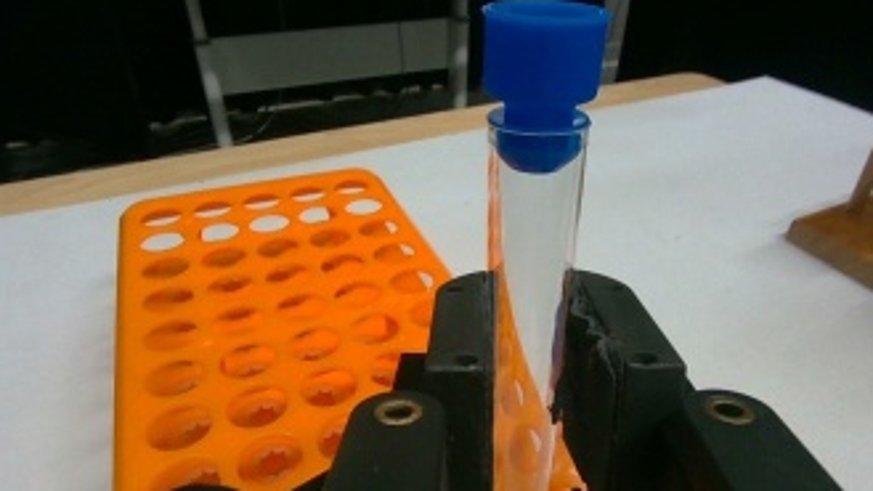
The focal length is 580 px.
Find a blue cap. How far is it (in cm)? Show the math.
Position in the image: (542, 54)
Opposite edges: (484, 65), (601, 65)
Size in the image = 601 - 484 = 117 px
True size ≈ 1.3 cm
Depth = focal length × true size / size in the image = 580 × 1.3 / 117 = 6.4 cm
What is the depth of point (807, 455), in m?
0.063
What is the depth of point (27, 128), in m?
1.643
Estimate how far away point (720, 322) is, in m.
0.300
